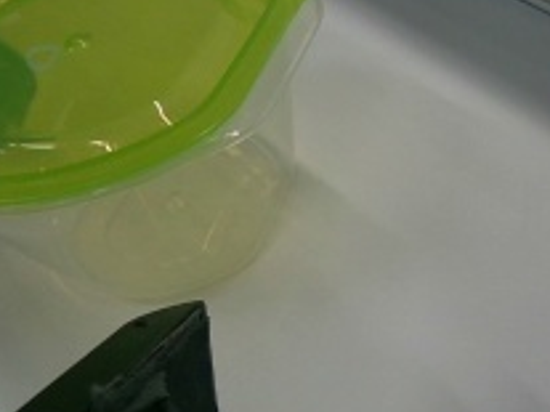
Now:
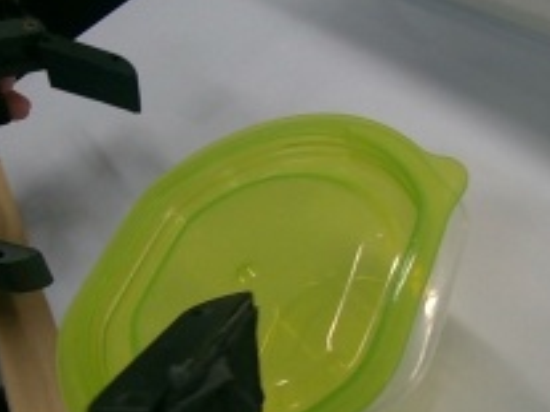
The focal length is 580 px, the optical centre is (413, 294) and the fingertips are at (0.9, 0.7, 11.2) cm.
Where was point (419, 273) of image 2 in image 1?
[263, 48]
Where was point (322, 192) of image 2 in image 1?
out of view
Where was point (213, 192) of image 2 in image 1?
out of view
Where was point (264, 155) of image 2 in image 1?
out of view
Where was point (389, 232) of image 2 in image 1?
[238, 15]
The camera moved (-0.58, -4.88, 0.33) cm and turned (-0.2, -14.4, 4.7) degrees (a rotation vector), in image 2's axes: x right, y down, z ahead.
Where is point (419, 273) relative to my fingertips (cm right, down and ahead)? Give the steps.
Match in image 1: (263, 48)
Lens distortion: small
With the camera's turn undone = (263, 48) rotated by (0.2, 14.4, -4.7) degrees = (393, 61)
Parallax in y = 61 - 273 = -212 px
Pixels from centre = 61 - 294 = -233 px
Depth = (focal length * move down - pixels from centre * move ahead) / parallax = (580 * (-4.88) - (-233) * 0.33) / (-212) = (-2830.4 - (-76.89)) / (-212) = -2753.51 / (-212) = 13.0 cm
Right of the camera = (x - centre x) * depth / focal length = (419 - 413) * 13.0 / 580 = 0.1 cm
Down from the camera = (y - centre y) * depth / focal length = (273 - 294) * 13.0 / 580 = -0.5 cm
Offset = (right, down, depth) - fingertips = (0.1, -0.5, 13.0) - (0.9, 0.7, 11.2) = (-0.8, -1.2, 1.8) cm
Would the fingertips close on that exact spot? no
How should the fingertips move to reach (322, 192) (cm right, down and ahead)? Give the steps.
Match in image 1: out of view, so can't triangulate
Depth: about 16.2 cm
Right of the camera = (x - centre x) * depth / focal length = (322 - 413) * 16.2 / 580 = -2.5 cm
Down from the camera = (y - centre y) * depth / focal length = (192 - 294) * 16.2 / 580 = -2.8 cm
Offset = (right, down, depth) - fingertips = (-2.5, -2.8, 16.2) - (0.9, 0.7, 11.2) = (-3.4, -3.5, 5.0) cm
Would the fingertips close on that exact spot? no
